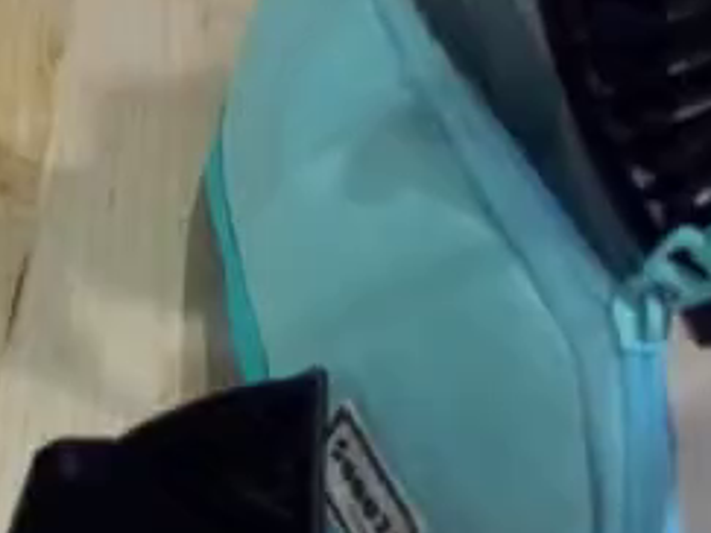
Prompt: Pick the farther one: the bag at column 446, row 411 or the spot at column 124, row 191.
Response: spot at column 124, row 191

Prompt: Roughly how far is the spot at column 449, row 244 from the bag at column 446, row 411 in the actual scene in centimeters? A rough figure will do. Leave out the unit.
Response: 3

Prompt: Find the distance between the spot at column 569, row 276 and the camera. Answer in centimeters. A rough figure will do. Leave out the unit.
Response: 18

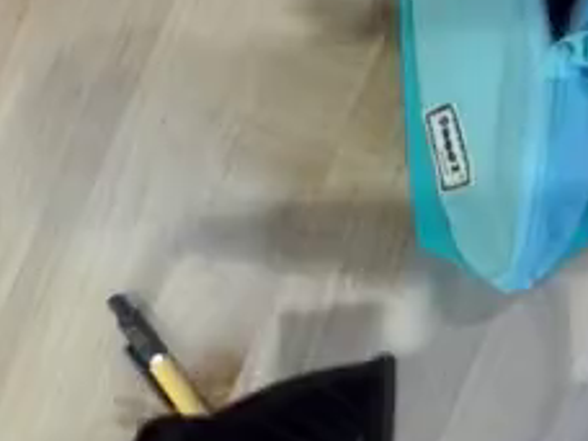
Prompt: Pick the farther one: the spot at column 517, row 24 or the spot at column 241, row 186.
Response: spot at column 241, row 186

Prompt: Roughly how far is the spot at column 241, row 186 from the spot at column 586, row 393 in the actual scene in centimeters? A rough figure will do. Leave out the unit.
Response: 18

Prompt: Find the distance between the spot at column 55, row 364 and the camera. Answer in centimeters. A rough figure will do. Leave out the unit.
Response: 42

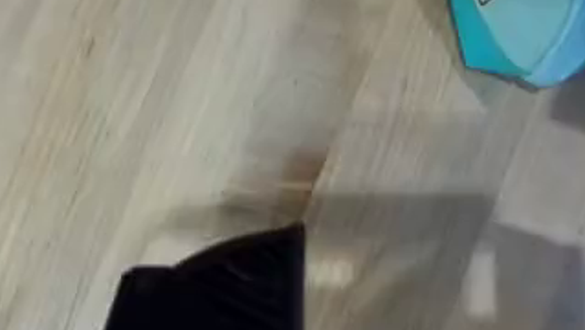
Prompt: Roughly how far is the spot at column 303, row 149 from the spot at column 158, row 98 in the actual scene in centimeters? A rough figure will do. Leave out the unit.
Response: 9

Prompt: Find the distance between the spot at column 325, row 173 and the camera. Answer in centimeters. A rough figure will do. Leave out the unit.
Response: 36

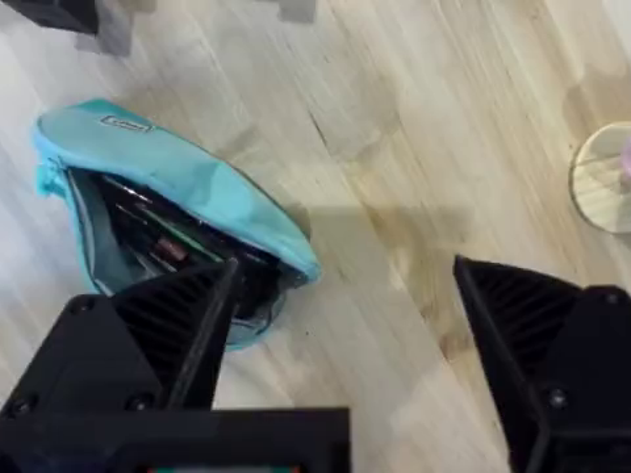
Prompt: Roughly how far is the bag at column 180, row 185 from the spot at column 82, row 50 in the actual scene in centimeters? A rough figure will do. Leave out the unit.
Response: 16

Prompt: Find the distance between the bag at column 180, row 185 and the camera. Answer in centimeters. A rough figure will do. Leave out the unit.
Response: 33

